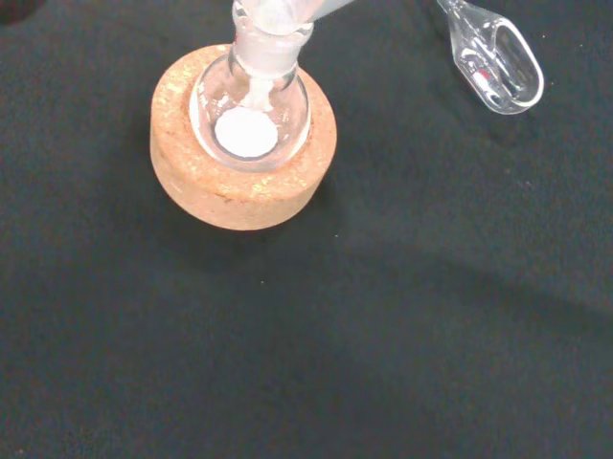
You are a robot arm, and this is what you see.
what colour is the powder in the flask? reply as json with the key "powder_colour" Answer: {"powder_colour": "white"}
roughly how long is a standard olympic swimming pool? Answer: an olympic swimming pool is 50 metres long.
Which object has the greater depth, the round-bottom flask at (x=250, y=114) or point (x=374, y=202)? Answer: point (x=374, y=202)
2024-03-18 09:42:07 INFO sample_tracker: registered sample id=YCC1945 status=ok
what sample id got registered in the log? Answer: the registered sample id is YCC1945.
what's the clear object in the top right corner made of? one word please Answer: glass
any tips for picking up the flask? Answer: grip the neck gently, keep it upright
